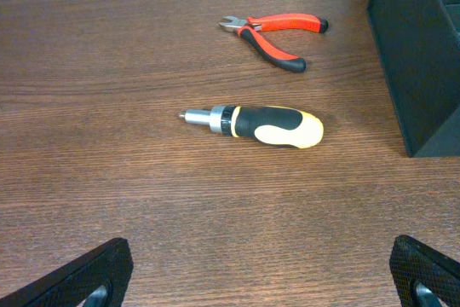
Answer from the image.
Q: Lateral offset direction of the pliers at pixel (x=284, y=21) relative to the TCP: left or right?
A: For the pliers at pixel (x=284, y=21), it's right.
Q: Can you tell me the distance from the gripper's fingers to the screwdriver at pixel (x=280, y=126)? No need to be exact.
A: Close to 12 centimetres.
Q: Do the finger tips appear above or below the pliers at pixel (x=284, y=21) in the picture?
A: The finger tips appear below the pliers at pixel (x=284, y=21) in the picture.
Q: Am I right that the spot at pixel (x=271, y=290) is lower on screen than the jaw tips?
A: Yes.
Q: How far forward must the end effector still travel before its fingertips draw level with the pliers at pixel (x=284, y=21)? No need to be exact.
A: Around 24 centimetres to go.
